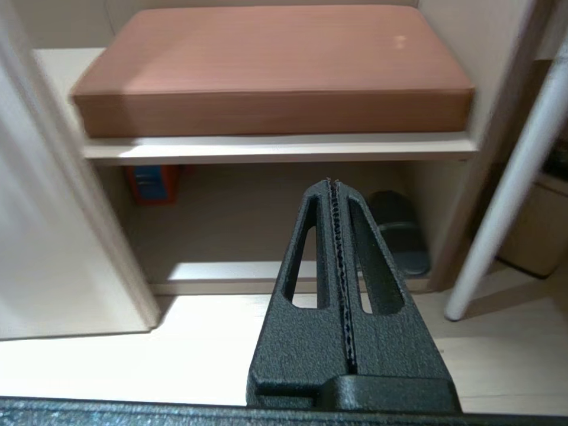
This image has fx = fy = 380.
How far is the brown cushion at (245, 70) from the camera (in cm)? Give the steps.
Actual span ~ 66.2 cm
Endpoints: (85, 73), (460, 67)
Apparent span = sqrt((460 - 85)**2 + (73 - 67)**2) = 375 px
Depth = focal length * actual span / apparent span = 380 * 66.2 / 375 = 67.1 cm
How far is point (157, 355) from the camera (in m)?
0.835
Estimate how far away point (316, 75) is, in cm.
64.8
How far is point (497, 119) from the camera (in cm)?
59.8
